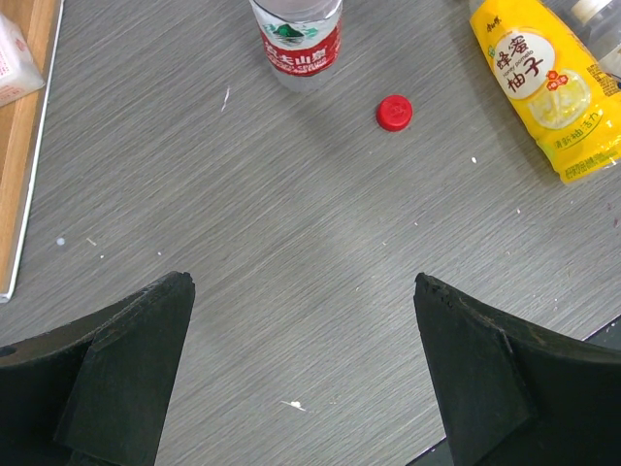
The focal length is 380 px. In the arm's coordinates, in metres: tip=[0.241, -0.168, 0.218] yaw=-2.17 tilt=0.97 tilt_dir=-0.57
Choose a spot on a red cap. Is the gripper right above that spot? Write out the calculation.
Red cap: pixel (395, 112)
Where the gripper would land: (314, 276)
Error right in the image: about 0.074 m
Error up in the image: about 0.147 m
Image right, in the arm's axes = (cos(yaw), sin(yaw)) = (cos(-2.17), sin(-2.17)) = (-0.564, -0.826)
Image up, in the arm's axes = (-sin(yaw), cos(yaw)) = (0.826, -0.564)
Move = error right * image right + error up * image up = 0.074 * (-0.564, -0.826) + 0.147 * (0.826, -0.564) = (0.080, -0.144) m
Goal = tip + move = (0.241, -0.168) + (0.080, -0.144) = (0.321, -0.312) m
Distance to move = sqrt(0.080^2 + (-0.144)^2) = 0.165 m
Lined up (within 0.02 m)? 0.165 >= 0.02, so no
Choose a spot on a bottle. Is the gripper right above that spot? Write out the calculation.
Bottle: pixel (301, 29)
Where the gripper would land: (314, 276)
Error right in the image: about -0.005 m
Error up in the image: about 0.162 m
Image right, in the arm's axes = (cos(yaw), sin(yaw)) = (cos(-2.17), sin(-2.17)) = (-0.564, -0.826)
Image up, in the arm's axes = (-sin(yaw), cos(yaw)) = (0.826, -0.564)
Move = error right * image right + error up * image up = -0.005 * (-0.564, -0.826) + 0.162 * (0.826, -0.564) = (0.137, -0.087) m
Goal = tip + move = (0.241, -0.168) + (0.137, -0.087) = (0.378, -0.255) m
Distance to move = sqrt(0.137^2 + (-0.087)^2) = 0.162 m
Lined up (within 0.02 m)? 0.162 >= 0.02, so no
